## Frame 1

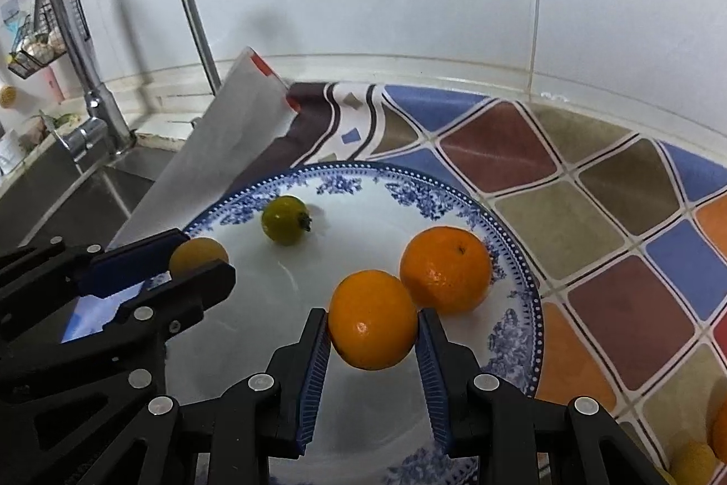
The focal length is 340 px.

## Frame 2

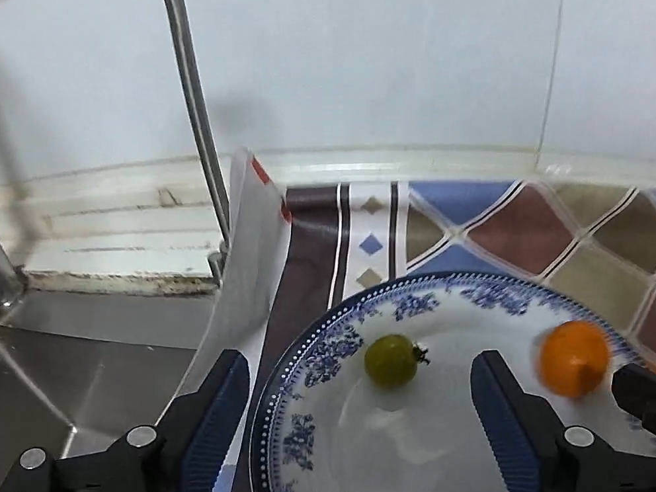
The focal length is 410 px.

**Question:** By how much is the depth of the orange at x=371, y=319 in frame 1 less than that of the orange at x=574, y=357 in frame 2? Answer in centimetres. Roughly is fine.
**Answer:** 8 cm

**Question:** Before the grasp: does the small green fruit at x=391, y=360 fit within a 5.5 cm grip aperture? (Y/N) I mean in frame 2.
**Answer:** Y

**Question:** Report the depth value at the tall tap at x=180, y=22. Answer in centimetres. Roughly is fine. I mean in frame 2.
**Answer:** 15 cm

